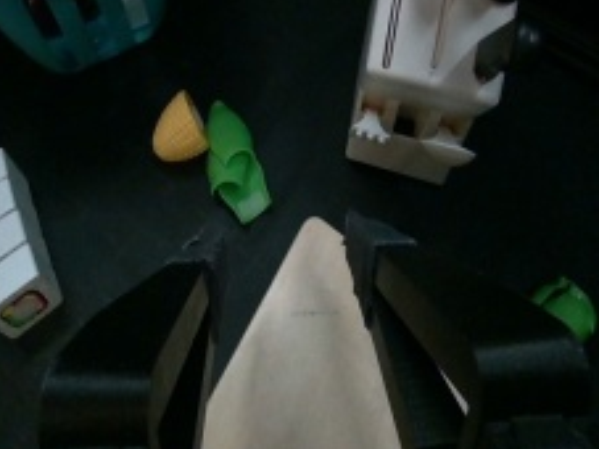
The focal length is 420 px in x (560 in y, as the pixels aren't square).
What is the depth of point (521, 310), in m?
0.084
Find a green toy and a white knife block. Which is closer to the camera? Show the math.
Green toy: at (225, 149), depth ≈ 30.0 cm
White knife block: at (431, 54), depth ≈ 21.9 cm
Depths: 21.9 < 30.0
Closer: white knife block
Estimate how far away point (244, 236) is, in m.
0.300
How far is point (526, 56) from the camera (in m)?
0.164
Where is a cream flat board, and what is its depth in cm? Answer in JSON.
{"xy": [315, 394], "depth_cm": 15.7}
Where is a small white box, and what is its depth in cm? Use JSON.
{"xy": [1, 244], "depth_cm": 26.3}
